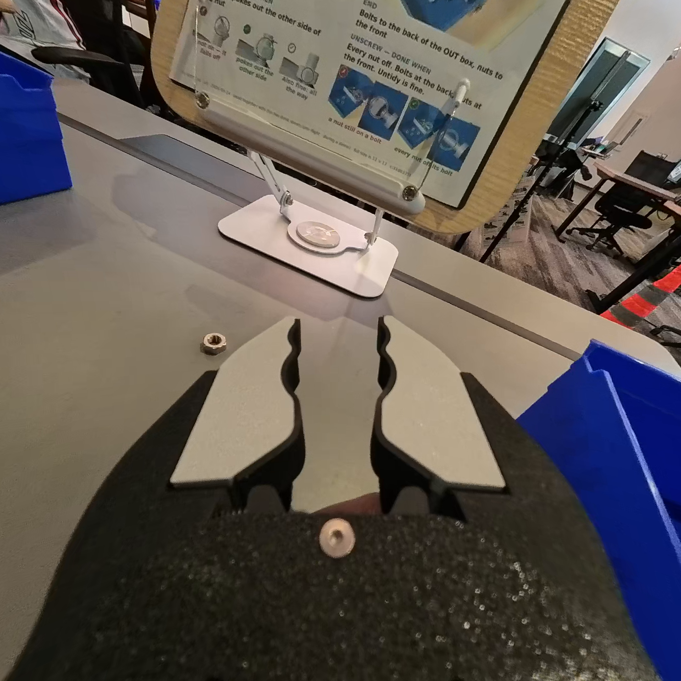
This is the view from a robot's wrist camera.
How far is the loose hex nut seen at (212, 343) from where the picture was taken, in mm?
About 242 mm

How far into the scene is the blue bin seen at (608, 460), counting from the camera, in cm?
About 15.7 cm

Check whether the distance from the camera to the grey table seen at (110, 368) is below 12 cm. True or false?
False

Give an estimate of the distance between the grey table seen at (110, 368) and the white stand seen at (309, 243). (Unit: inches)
About 10.3 in

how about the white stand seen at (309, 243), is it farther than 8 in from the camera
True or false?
True

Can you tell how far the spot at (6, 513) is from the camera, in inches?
About 5.6 in

